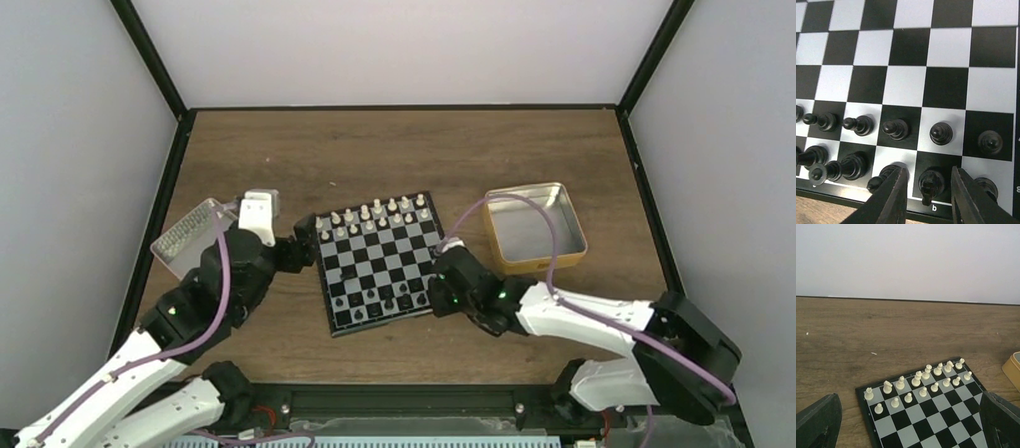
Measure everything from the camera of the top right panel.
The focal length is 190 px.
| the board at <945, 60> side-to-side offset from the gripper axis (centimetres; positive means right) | 1.3 |
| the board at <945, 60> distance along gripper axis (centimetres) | 7.1 |
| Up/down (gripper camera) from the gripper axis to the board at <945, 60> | up |
